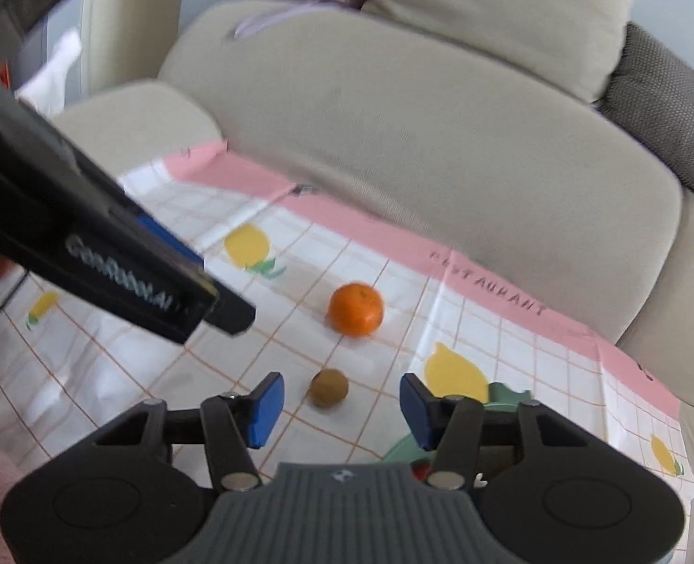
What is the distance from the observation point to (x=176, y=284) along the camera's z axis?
0.291 feet

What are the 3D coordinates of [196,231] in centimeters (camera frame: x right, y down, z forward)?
(-16.2, -5.6, 35.4)

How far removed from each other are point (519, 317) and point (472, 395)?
5.94 inches

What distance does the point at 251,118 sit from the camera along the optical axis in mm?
521

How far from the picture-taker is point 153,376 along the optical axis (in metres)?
0.223

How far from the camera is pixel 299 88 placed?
481 millimetres

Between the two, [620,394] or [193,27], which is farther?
[193,27]

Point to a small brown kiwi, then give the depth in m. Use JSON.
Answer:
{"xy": [328, 387], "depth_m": 0.239}

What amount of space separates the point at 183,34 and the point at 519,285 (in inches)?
29.93

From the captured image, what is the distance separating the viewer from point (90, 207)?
2.38 inches

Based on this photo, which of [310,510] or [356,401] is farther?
[356,401]

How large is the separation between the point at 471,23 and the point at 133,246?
54.9 cm

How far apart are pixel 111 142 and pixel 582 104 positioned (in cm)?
70.5

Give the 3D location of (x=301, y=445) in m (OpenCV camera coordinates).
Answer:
(-0.031, 0.111, 0.221)

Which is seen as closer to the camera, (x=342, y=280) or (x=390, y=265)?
(x=342, y=280)

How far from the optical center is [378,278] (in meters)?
0.366

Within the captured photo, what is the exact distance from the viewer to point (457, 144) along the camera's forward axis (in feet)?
1.435

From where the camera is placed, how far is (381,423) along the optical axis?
243 mm
